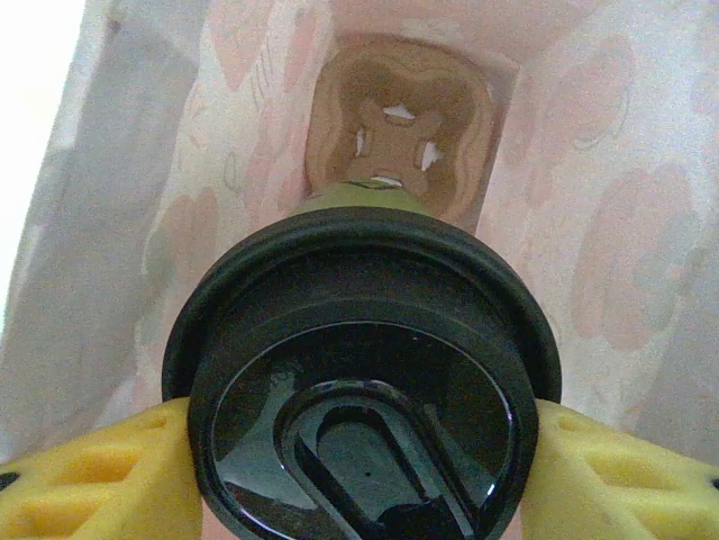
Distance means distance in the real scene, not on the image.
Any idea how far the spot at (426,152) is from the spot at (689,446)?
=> 24.5 centimeters
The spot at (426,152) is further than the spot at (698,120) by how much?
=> 19.2 centimeters
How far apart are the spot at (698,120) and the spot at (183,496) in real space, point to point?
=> 14.9 centimeters
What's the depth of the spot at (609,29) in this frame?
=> 16.4 centimeters
